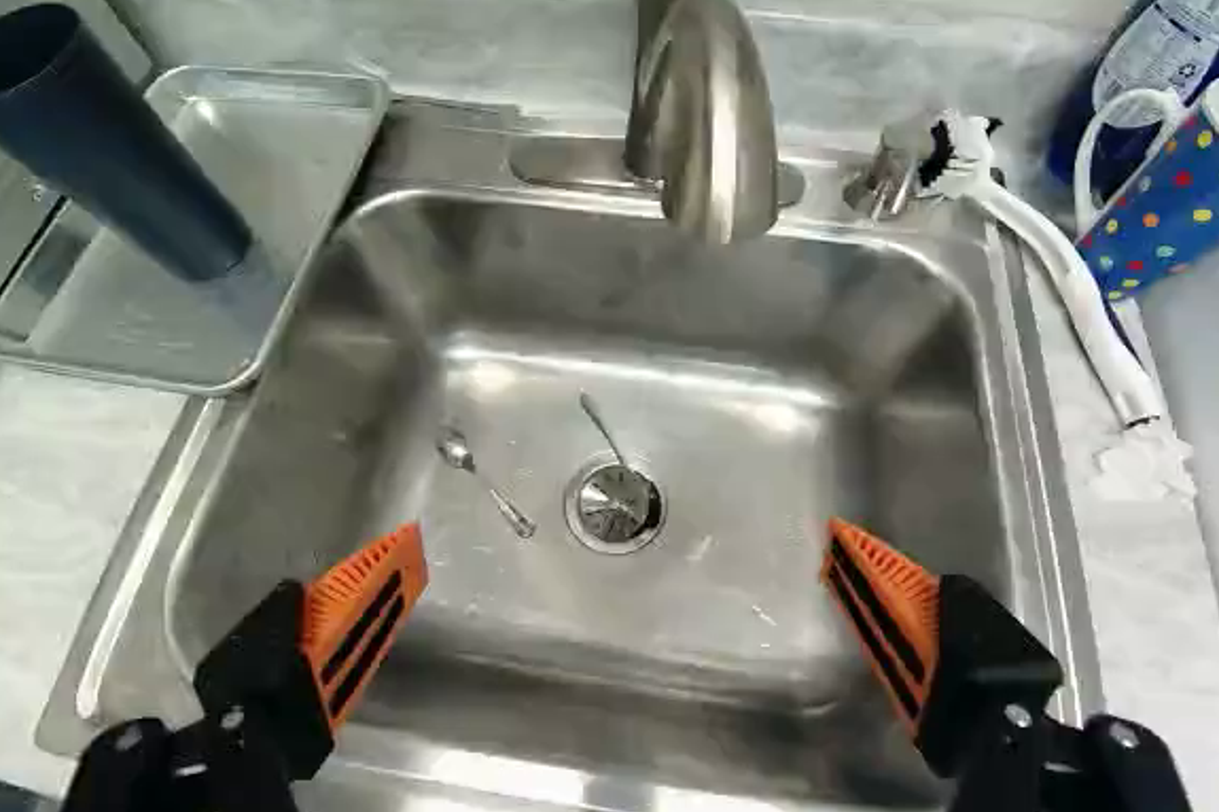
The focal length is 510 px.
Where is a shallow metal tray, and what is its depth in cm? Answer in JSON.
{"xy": [325, 143], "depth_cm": 46.3}
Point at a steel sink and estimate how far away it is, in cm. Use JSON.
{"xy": [747, 632], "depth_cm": 50.7}
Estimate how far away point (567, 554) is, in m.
0.54
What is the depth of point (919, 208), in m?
0.44
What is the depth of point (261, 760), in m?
0.10
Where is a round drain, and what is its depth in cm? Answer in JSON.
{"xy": [613, 507], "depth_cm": 56.1}
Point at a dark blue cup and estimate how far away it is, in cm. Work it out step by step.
Location: (100, 143)
Opposite edges: (64, 194), (143, 99)
Size in the image = √((143 - 64)² + (194 - 99)²) = 124 px
Physical size ≈ 7.7 cm
Depth = focal length × physical size / size in the image = 510 × 7.7 / 124 = 31.7 cm
